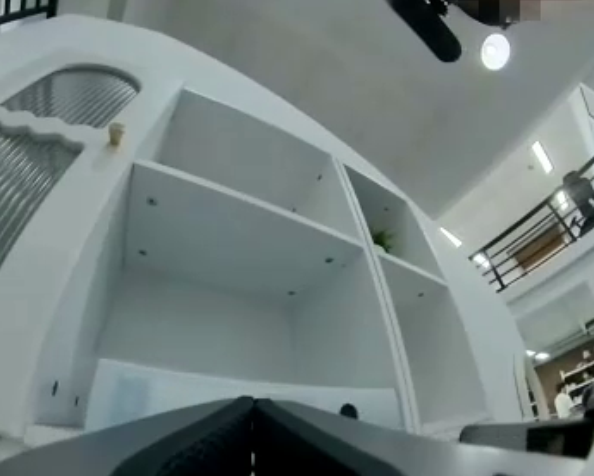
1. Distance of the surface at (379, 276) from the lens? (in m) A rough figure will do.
0.43 m
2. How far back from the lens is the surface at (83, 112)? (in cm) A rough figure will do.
28 cm
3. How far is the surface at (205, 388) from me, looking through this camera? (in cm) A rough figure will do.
17 cm
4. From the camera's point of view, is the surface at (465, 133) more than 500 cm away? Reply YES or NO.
NO
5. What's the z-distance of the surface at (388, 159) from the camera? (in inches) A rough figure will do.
150 in
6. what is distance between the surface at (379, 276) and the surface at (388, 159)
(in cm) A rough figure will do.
379 cm
